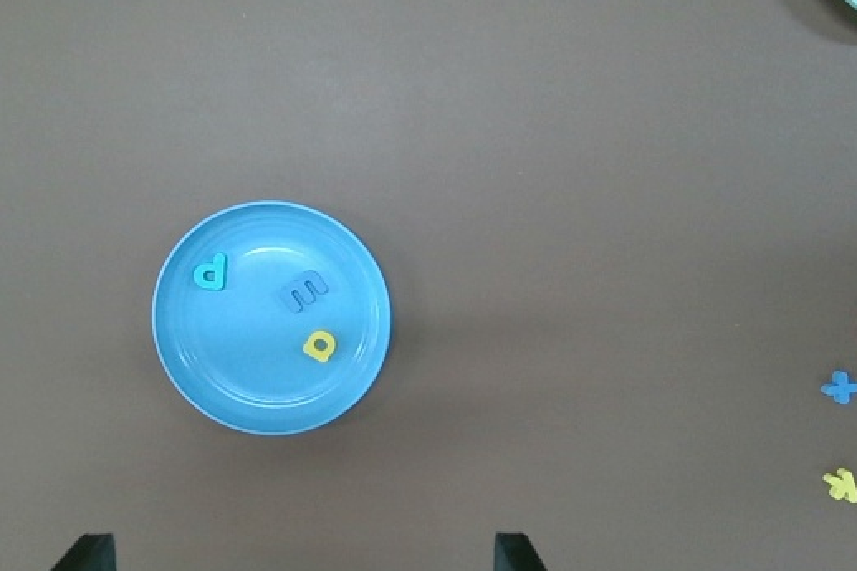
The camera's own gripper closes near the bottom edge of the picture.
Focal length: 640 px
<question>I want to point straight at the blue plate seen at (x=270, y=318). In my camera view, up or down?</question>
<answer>Up</answer>
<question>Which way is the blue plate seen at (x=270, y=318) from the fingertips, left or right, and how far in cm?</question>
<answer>Left: 5.6 cm</answer>
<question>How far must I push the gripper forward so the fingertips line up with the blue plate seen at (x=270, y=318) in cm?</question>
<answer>~38.9 cm</answer>
